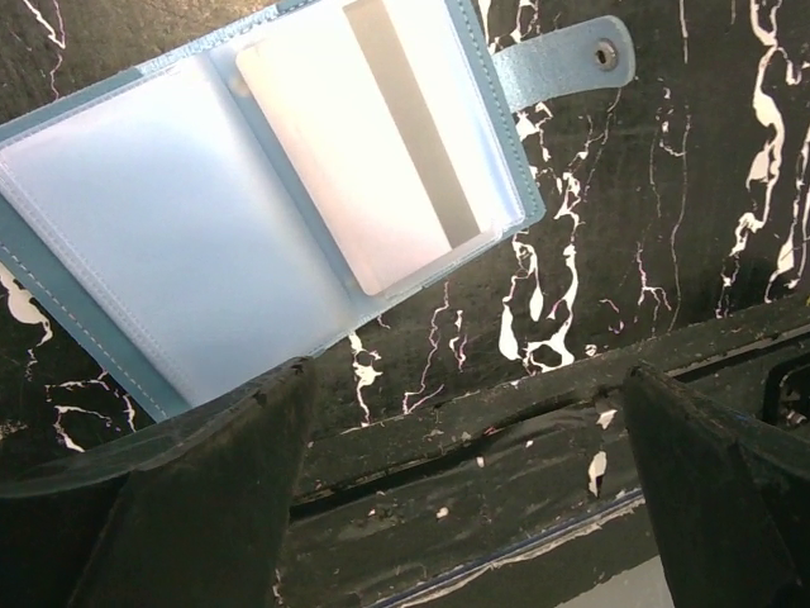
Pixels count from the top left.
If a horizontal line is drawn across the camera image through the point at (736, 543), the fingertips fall above it.
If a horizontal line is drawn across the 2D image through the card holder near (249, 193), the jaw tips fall below it.
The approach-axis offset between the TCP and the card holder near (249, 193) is 5 centimetres.
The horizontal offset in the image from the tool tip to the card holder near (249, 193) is 7 centimetres to the left.
